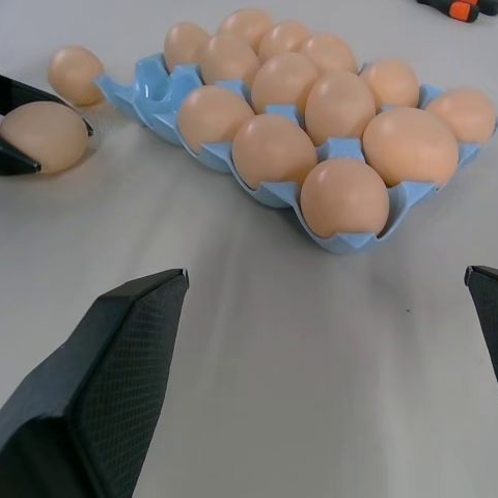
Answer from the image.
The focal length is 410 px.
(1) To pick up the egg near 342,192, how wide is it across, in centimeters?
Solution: roughly 4.0 centimeters
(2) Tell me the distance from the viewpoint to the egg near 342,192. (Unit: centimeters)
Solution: roughly 17.8 centimeters
